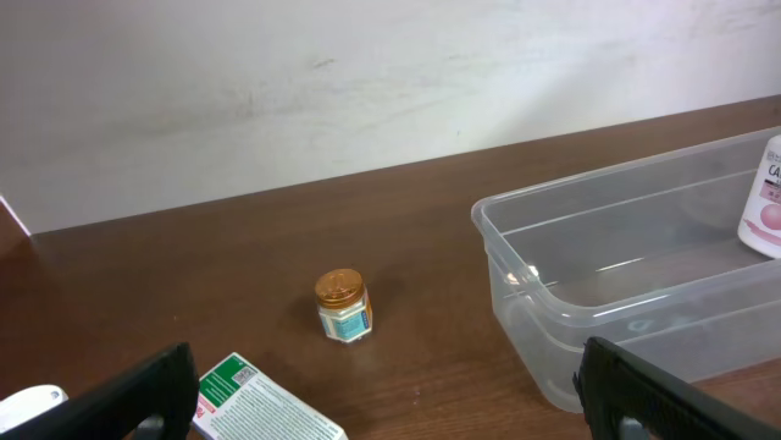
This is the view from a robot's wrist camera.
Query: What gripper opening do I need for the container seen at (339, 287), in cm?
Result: Approx. 4.0 centimetres
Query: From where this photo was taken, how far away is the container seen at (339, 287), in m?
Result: Approx. 0.315 metres
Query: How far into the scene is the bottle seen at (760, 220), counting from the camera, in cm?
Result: Approx. 32.2 centimetres
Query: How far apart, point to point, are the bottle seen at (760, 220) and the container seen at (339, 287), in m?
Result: Approx. 0.348 metres
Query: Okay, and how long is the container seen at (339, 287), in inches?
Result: Approx. 2.4 inches
